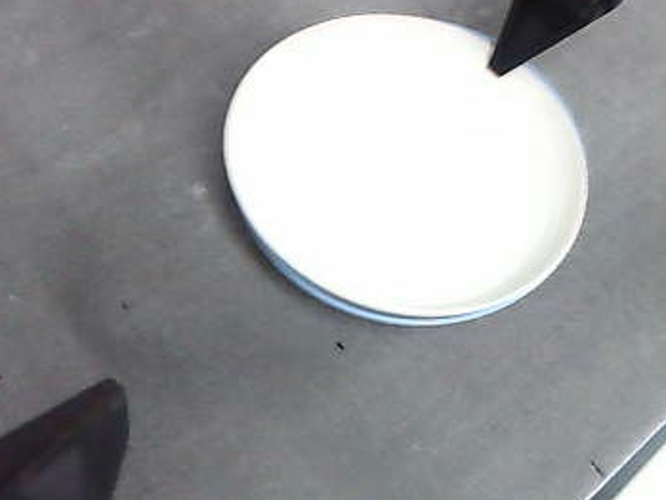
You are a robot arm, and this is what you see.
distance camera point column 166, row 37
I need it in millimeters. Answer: 609 mm
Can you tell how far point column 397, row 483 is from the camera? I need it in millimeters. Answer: 469 mm
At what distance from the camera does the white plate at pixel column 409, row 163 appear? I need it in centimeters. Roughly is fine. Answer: 54 cm
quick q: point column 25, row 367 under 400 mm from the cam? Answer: No
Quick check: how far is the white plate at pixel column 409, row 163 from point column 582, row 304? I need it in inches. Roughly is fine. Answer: 5 in
